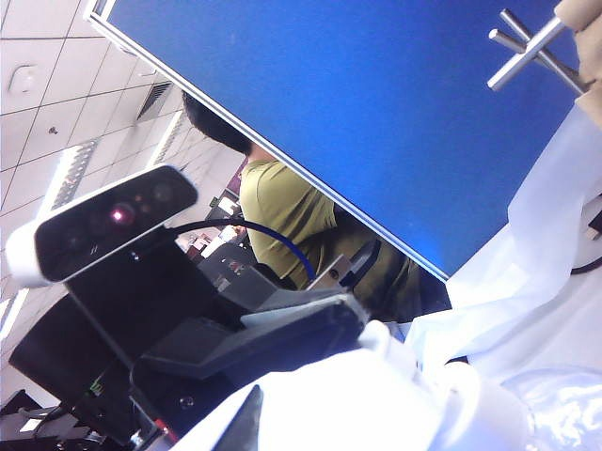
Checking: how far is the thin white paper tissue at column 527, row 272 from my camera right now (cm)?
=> 34.0 cm
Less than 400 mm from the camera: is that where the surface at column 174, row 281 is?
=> Yes
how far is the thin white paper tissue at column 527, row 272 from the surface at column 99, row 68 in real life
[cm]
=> 392.4 cm
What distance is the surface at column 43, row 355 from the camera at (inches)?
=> 8.6 in
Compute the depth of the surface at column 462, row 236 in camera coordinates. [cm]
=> 44.3 cm
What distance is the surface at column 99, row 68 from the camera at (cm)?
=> 352.6 cm
